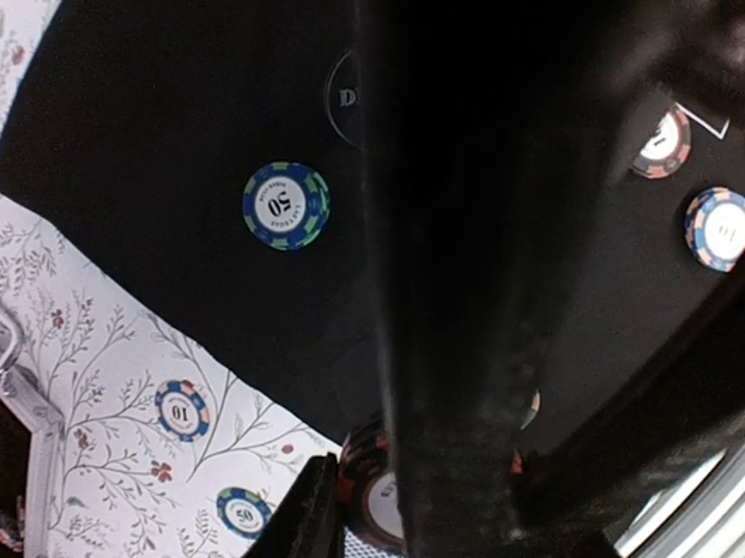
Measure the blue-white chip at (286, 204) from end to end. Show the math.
Real size ≈ 4.1 cm
Endpoints: (286, 162), (286, 250)
Apparent size = 250 - 162 = 88 px
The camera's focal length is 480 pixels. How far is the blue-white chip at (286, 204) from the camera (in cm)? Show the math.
Depth = focal length × real size / apparent size = 480 × 4.1 / 88 = 22.4 cm
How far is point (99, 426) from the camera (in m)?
0.262
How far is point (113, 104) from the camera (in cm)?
23.7
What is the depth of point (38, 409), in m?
0.252
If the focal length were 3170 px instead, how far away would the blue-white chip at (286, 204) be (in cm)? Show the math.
Depth = focal length × real size / apparent size = 3170 × 4.1 / 88 = 147.7 cm
